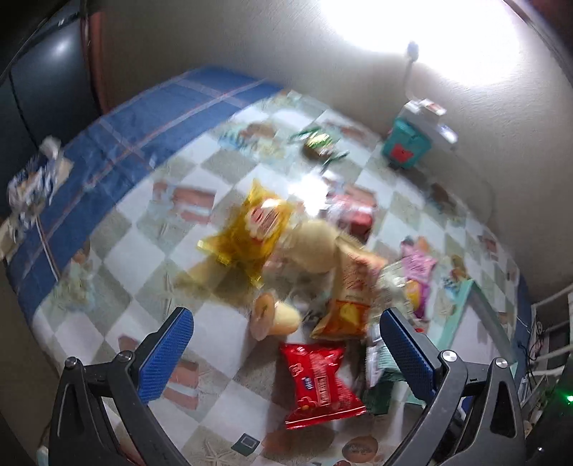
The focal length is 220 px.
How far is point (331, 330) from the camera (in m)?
0.203
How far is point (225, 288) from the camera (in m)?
0.220
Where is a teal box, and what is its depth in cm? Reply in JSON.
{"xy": [407, 144], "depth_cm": 33.4}
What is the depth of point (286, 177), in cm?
30.3
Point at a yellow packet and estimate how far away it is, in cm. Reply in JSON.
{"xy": [245, 243], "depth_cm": 20.9}
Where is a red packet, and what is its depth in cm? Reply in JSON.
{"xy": [323, 398], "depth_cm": 15.3}
